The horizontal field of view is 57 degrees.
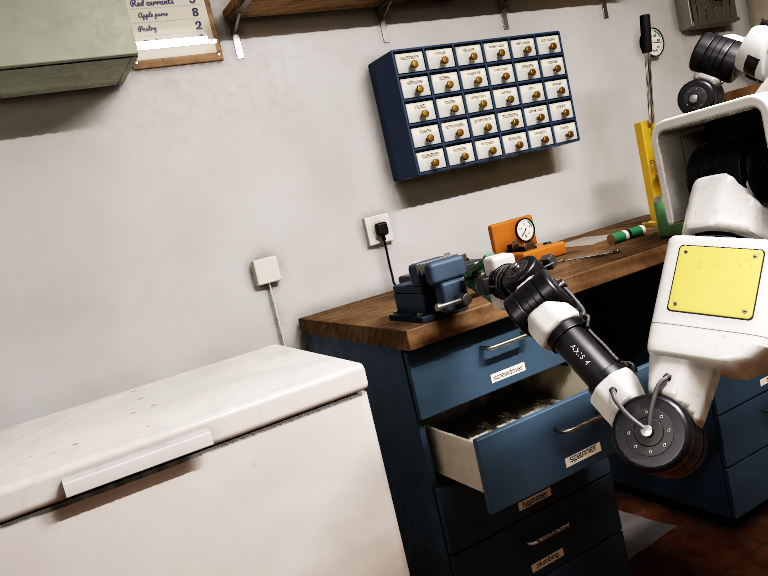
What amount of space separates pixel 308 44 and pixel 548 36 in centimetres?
77.8

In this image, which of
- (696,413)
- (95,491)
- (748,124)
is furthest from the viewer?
(95,491)

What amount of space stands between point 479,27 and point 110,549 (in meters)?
1.866

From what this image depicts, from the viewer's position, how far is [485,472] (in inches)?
52.84

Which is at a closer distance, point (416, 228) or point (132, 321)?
point (132, 321)

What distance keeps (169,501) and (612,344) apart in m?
1.525

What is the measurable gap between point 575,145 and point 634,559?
4.481 feet

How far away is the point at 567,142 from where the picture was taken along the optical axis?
2.262 meters

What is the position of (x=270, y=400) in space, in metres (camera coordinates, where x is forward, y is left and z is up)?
(1.294, 0.210, -0.208)

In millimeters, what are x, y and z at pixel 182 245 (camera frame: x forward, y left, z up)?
(1838, 529, 112)

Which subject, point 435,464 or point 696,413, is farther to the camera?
point 435,464

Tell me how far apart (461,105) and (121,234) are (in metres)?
1.024

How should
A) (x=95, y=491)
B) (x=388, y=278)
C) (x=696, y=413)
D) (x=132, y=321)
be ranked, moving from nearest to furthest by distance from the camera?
1. (x=696, y=413)
2. (x=95, y=491)
3. (x=132, y=321)
4. (x=388, y=278)

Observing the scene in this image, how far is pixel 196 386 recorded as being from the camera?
151.8 cm

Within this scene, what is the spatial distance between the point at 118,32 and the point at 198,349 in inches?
31.42

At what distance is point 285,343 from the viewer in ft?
6.469

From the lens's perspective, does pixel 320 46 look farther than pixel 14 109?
Yes

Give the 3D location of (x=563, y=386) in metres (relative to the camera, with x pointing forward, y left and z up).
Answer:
(1.793, -0.460, -0.252)

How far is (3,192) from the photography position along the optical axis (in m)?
1.644

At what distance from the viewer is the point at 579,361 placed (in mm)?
1022

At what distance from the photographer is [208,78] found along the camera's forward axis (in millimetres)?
1869

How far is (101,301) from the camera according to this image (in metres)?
1.745

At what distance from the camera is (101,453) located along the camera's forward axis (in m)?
1.162
